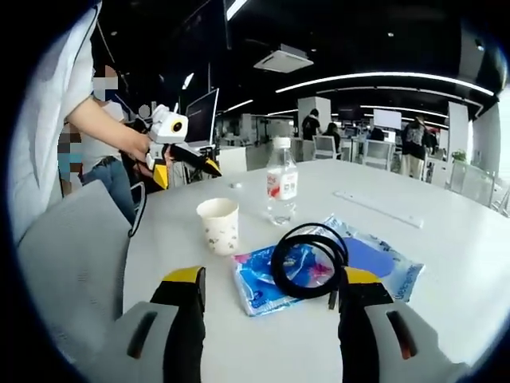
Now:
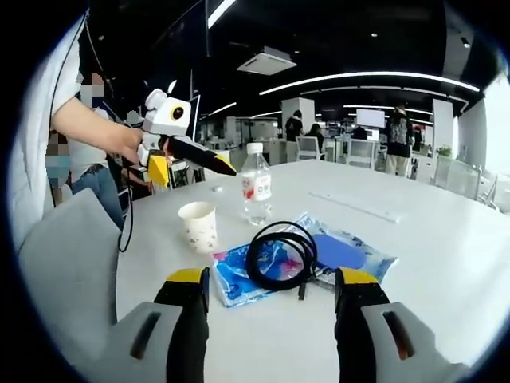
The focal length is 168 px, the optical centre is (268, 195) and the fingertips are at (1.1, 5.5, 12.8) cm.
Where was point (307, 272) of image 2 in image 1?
[338, 279]
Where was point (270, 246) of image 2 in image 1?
[297, 249]
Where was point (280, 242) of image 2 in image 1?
[309, 245]
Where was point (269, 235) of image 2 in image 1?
[297, 237]
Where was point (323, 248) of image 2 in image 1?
[353, 253]
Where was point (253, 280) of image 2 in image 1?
[279, 286]
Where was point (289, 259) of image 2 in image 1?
[317, 264]
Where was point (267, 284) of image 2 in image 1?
[294, 291]
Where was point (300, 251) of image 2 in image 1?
[330, 256]
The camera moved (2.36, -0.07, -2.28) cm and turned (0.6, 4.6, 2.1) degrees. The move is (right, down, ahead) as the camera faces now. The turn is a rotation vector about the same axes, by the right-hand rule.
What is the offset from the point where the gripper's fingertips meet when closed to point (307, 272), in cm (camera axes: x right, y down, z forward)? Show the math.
In image 1: (338, 279)
Lens distortion: too large to triangulate
Depth ≈ 20.1 cm
Right of the camera ≈ 5.1 cm
Down from the camera ≈ 10.1 cm
Offset = (right, down, depth) - fingertips = (5.1, 10.1, 20.1) - (1.1, 5.5, 12.8) = (4.0, 4.6, 7.3) cm
If I closed now, would that point be between the fingertips? no
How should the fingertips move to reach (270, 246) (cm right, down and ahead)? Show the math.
In image 1: (297, 249)
Lens distortion: too large to triangulate
Depth ≈ 24.5 cm
Right of the camera ≈ 0.3 cm
Down from the camera ≈ 7.6 cm
Offset = (right, down, depth) - fingertips = (0.3, 7.6, 24.5) - (1.1, 5.5, 12.8) = (-0.8, 2.1, 11.7) cm
If I closed now, would that point be between the fingertips? no
